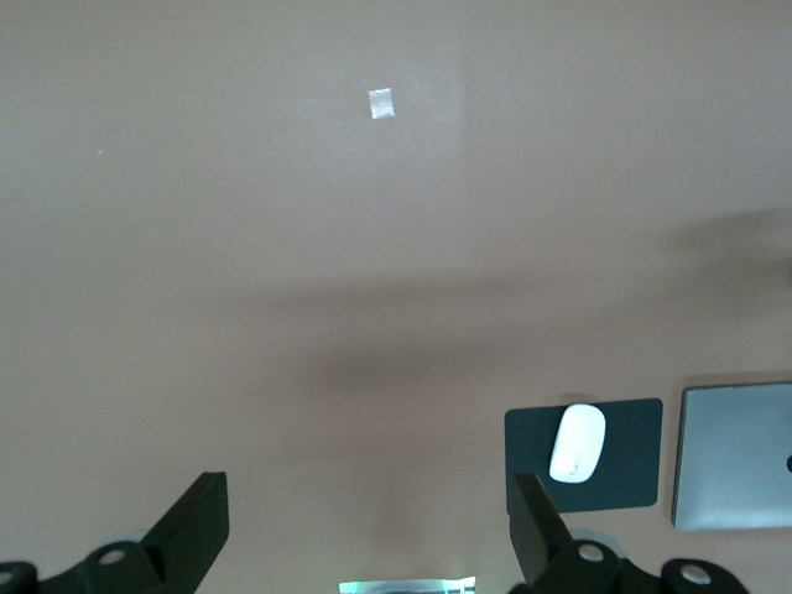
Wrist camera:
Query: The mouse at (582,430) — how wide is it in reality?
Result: It measures about 0.061 meters.
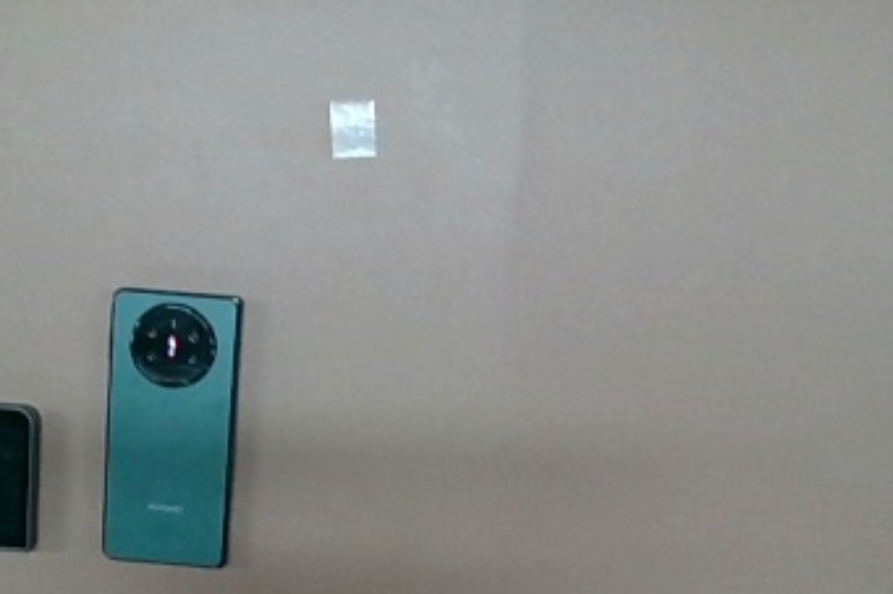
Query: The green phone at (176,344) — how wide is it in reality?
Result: It measures about 0.071 meters.
